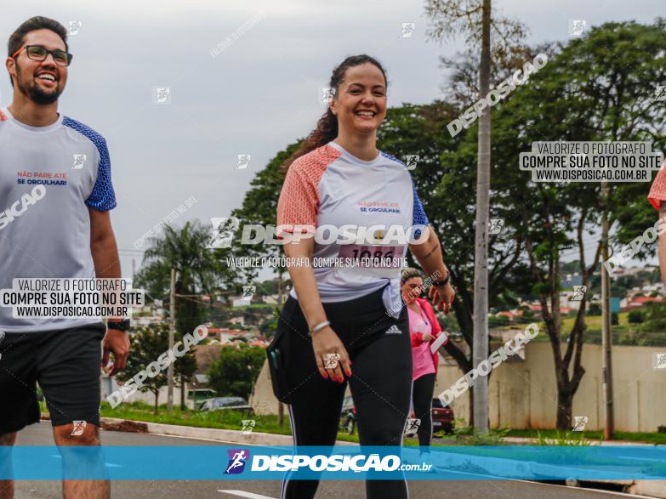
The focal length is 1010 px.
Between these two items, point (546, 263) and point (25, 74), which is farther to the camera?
point (546, 263)

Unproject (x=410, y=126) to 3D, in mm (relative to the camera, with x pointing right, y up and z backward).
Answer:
(2334, 3719, -30326)

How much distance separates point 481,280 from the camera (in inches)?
456

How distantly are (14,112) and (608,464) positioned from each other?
6.36 m

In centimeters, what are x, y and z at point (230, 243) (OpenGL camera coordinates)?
(-270, 16, -2659)

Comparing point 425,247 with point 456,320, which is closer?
point 425,247

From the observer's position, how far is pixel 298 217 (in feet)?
13.0

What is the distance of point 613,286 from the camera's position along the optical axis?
28309mm

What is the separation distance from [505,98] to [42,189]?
2338 centimetres

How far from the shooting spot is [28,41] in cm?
408

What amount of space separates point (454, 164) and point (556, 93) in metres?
3.53

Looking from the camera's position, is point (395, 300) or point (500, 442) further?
point (500, 442)

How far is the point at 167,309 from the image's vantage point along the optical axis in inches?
1599

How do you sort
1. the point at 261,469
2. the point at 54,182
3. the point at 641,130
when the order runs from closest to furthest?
1. the point at 54,182
2. the point at 261,469
3. the point at 641,130

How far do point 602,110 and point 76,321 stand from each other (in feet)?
71.0

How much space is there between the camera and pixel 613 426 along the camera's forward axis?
1109 inches

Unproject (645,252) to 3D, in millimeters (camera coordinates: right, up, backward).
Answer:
(6769, -55, -21834)

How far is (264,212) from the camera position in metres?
27.6

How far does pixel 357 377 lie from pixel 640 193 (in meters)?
19.0

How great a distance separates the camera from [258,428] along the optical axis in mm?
14158

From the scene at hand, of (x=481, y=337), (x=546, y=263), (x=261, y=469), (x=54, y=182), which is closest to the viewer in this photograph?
(x=54, y=182)

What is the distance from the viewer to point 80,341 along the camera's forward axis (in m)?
3.85

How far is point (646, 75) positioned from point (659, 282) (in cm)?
597
